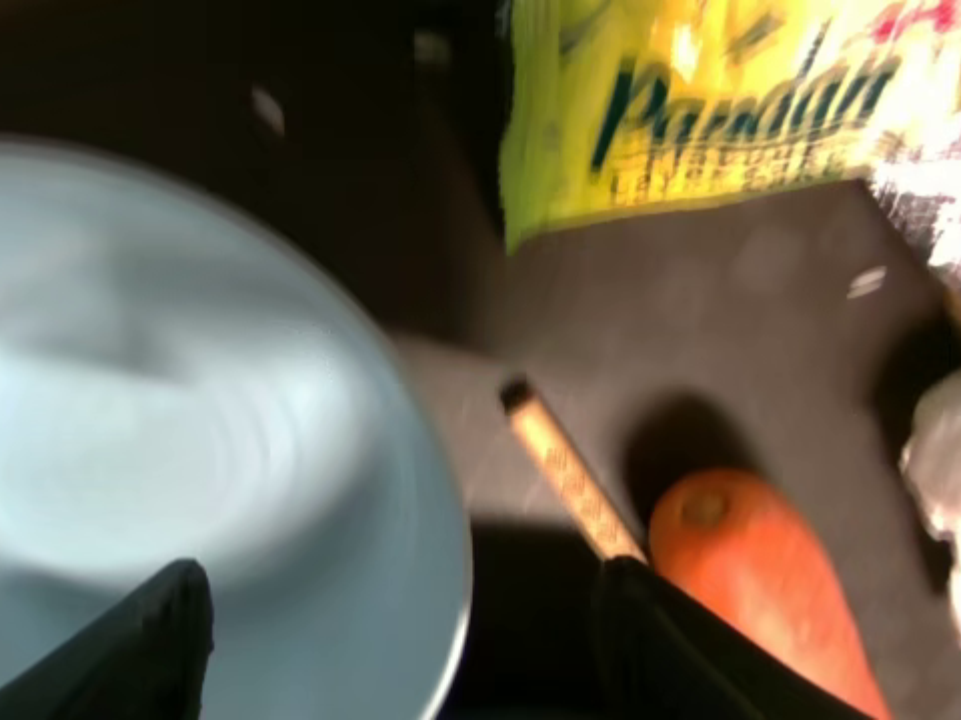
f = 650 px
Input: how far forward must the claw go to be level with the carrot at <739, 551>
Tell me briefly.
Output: 0.7 inches more.
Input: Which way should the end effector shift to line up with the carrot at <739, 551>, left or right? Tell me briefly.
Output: Right for the carrot at <739, 551>.
